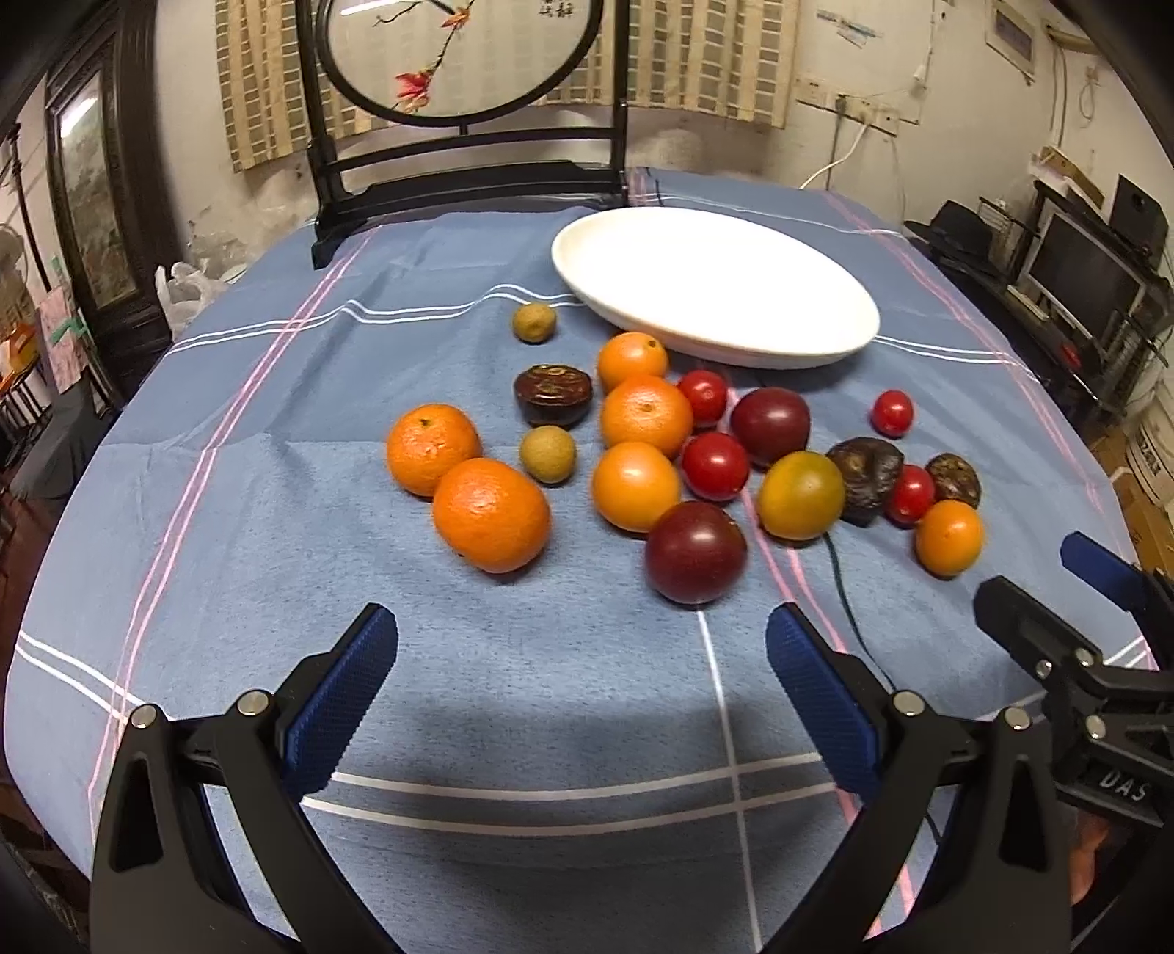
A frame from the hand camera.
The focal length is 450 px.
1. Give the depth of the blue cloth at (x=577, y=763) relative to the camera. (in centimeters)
13.2 cm.
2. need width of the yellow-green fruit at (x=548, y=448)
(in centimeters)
2.5 cm.
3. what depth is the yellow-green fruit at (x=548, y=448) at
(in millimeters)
198 mm.
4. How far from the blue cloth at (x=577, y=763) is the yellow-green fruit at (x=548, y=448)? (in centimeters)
12.9 cm.
